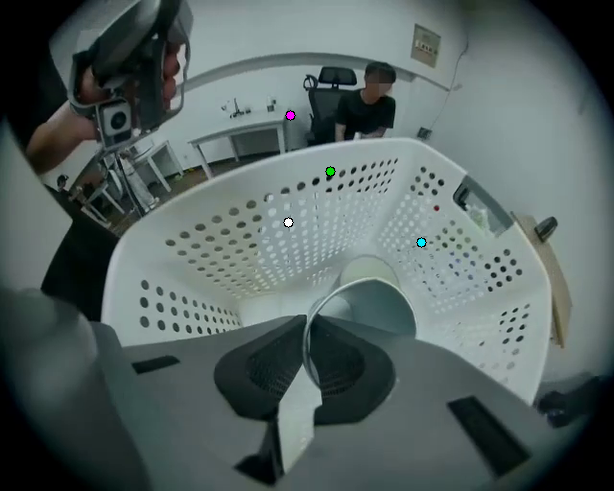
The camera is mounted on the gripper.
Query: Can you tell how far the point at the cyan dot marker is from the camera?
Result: About 20.9 cm.
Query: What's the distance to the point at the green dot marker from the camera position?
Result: 13.5 cm, roughly.
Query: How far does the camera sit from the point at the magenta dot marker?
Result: Roughly 167.1 cm.
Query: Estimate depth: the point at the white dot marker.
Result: Estimated at 16.0 cm.
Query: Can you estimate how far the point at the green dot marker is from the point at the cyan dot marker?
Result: I get 19.8 cm.
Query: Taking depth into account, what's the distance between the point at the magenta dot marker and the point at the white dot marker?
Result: approx 239.5 cm
